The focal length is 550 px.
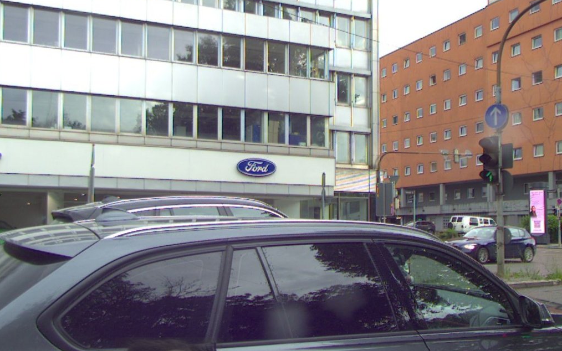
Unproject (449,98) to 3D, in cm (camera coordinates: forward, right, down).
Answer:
(7566, 2246, -988)

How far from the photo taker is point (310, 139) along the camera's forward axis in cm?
2923

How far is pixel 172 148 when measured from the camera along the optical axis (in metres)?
25.5

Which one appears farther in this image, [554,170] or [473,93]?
[473,93]

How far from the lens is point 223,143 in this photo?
2665 centimetres

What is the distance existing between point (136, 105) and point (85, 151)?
395 cm

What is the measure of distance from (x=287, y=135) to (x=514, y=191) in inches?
1950

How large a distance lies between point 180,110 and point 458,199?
54008mm

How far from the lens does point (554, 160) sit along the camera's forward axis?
6112cm

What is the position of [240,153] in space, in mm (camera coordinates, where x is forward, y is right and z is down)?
(26989, -2064, -1064)

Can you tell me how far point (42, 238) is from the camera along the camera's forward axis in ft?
6.31

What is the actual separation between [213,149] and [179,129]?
9.80 ft

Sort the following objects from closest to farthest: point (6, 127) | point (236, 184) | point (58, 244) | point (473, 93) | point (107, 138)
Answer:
point (58, 244)
point (6, 127)
point (107, 138)
point (236, 184)
point (473, 93)

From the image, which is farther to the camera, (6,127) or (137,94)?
(137,94)

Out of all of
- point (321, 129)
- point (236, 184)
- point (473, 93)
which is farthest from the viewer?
point (473, 93)

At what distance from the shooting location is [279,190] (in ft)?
91.4

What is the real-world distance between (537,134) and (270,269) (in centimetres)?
6648

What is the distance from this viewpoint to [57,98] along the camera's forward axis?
23.6 m

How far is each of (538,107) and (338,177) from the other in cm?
3959

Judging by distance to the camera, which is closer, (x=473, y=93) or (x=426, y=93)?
(x=473, y=93)

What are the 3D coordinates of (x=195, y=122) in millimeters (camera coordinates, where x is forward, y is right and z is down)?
(31346, -4952, -2939)

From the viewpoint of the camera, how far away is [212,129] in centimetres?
3038

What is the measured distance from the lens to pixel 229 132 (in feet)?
101
